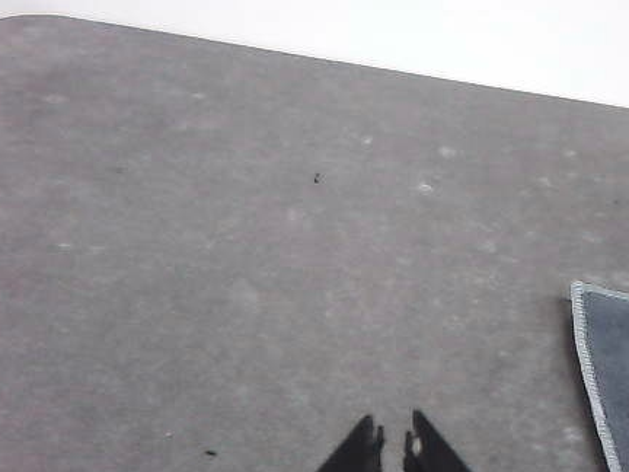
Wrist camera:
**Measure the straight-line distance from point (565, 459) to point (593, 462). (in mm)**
12

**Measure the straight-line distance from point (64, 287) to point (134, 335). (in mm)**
51

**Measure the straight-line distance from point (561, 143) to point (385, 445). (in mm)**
537

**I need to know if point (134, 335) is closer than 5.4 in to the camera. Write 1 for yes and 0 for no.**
0

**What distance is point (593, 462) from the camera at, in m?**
0.263

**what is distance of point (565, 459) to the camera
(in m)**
0.264

